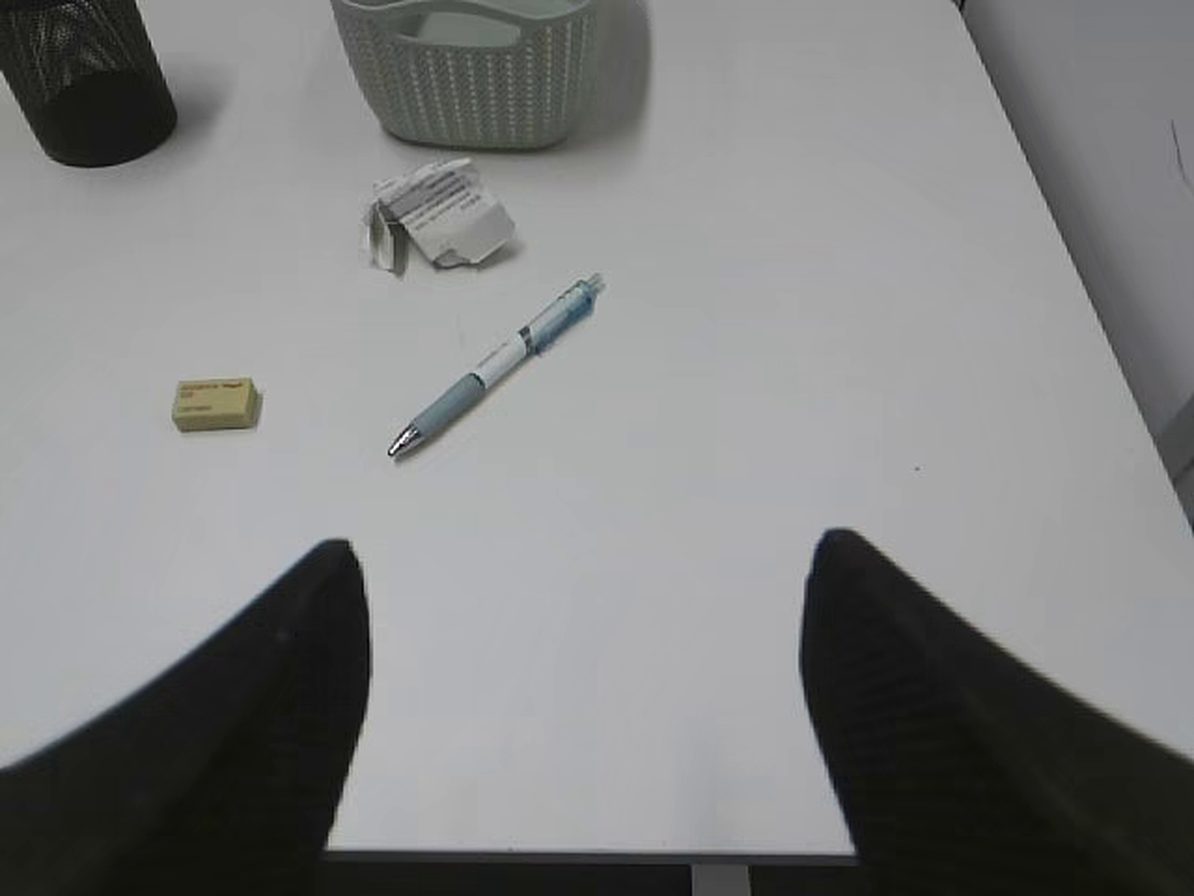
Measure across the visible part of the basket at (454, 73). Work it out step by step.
True span ≈ 12.9 cm
Edge pixels: (355, 74), (594, 74)
Span in pixels = 594 − 355 = 239 px
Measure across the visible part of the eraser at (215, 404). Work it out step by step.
True span ≈ 2.3 cm
Edge pixels: (214, 379), (217, 428)
Span in pixels = √((217 − 214)² + (428 − 379)²) = 49 px
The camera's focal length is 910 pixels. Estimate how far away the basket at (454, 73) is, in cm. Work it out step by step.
Depth = focal length × true span / span in pixels = 910 × 12.9 / 239 = 49.1 cm
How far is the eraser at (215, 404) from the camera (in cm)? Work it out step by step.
Depth = focal length × true span / span in pixels = 910 × 2.3 / 49 = 42.7 cm
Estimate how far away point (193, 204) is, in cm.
50.1
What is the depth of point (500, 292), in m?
0.464
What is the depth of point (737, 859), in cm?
31.0
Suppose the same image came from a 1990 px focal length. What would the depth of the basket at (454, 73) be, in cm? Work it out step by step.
Depth = focal length × true span / span in pixels = 1990 × 12.9 / 239 = 107.4 cm
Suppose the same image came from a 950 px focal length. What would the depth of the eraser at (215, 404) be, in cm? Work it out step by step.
Depth = focal length × true span / span in pixels = 950 × 2.3 / 49 = 44.6 cm
